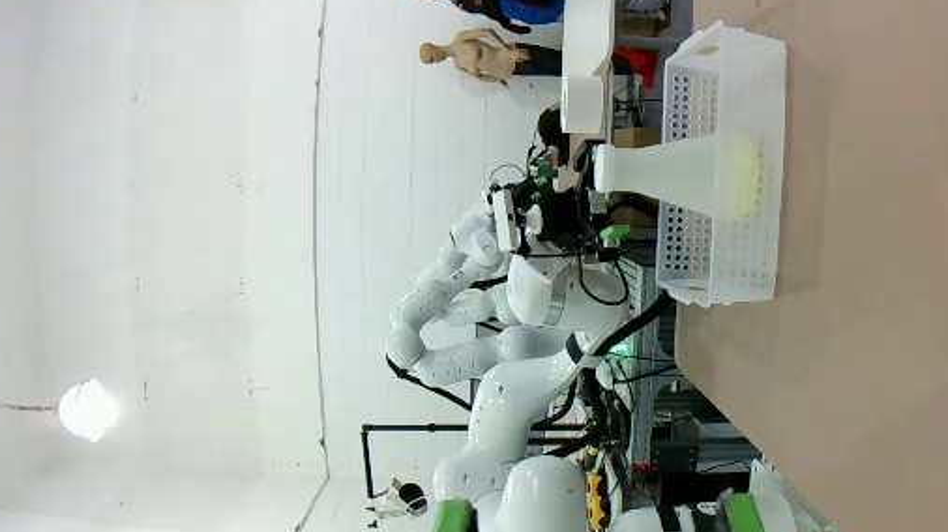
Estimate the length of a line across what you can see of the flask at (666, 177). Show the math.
Actual span ≈ 17.5 cm
Endpoints: (596, 177), (759, 177)
Span in pixels = 759 - 596 = 163 px
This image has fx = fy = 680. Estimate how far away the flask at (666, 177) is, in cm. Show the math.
Depth = focal length · actual span / span in pixels = 680 · 17.5 / 163 = 73.0 cm
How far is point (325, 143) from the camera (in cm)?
437.6
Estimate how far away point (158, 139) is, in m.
4.096
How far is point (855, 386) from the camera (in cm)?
51.4
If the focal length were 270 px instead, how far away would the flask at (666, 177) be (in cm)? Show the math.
Depth = focal length · actual span / span in pixels = 270 · 17.5 / 163 = 29.0 cm
